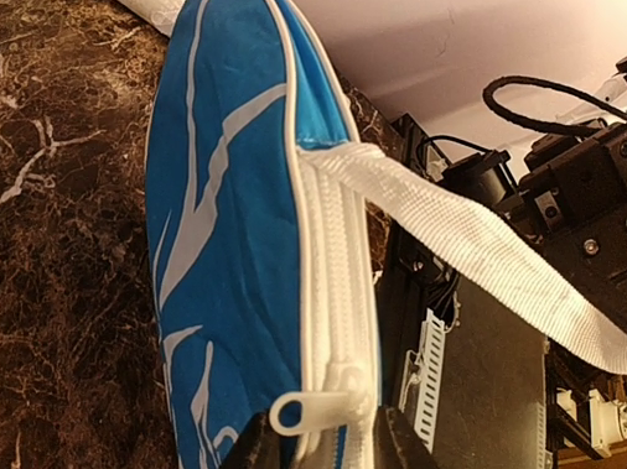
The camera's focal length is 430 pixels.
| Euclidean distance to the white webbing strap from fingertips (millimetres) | 60 |
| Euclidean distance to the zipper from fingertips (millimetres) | 25 |
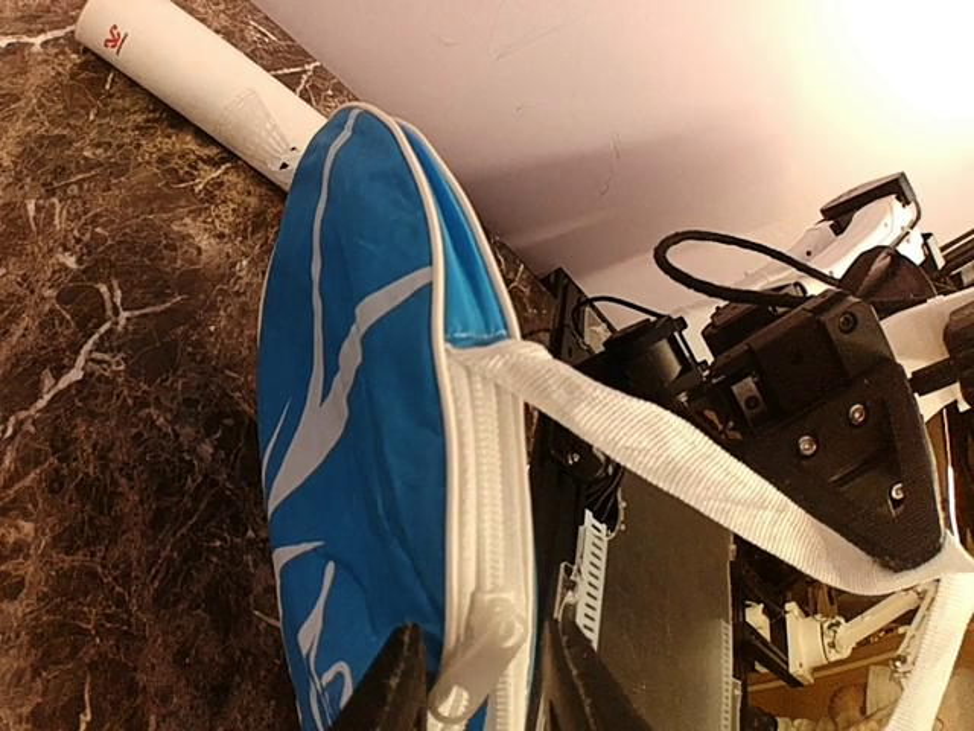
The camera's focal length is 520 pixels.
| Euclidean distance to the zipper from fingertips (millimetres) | 29 |
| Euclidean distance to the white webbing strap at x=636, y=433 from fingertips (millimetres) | 54 |
